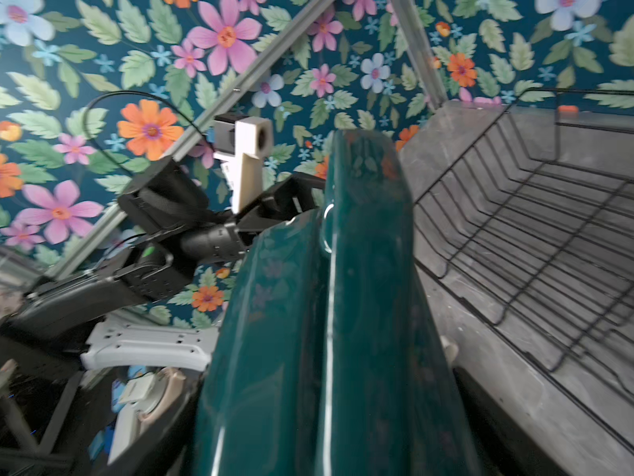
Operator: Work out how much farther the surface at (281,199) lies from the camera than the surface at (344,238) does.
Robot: 224 millimeters.
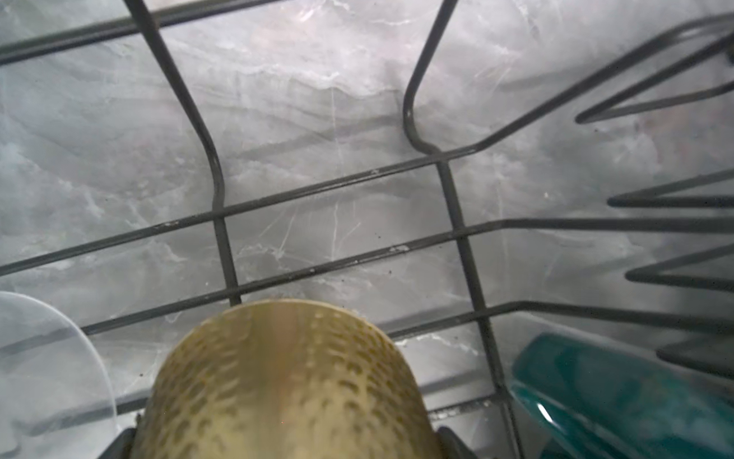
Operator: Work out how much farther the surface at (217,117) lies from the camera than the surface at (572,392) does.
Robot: 52 millimeters.
